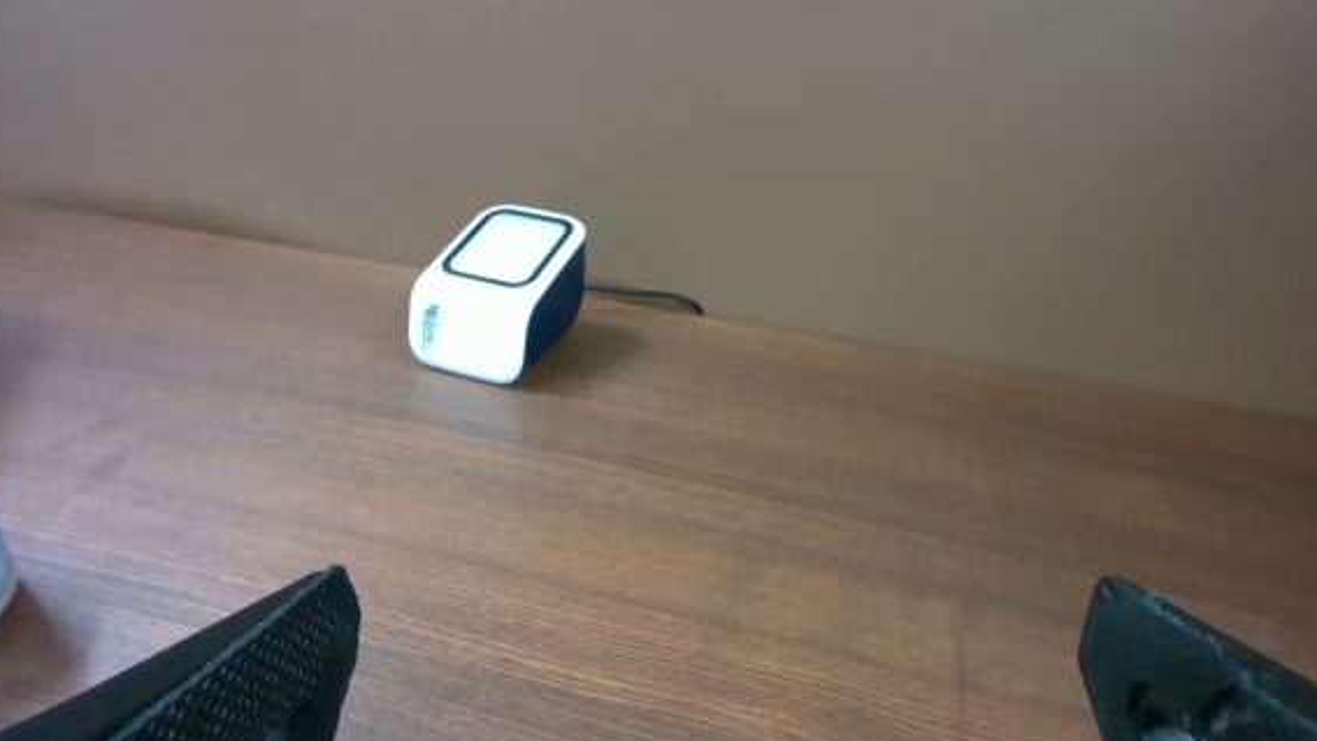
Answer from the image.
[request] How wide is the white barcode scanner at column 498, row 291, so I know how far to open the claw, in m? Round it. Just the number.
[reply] 0.11
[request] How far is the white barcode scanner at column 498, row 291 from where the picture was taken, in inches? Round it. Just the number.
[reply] 20
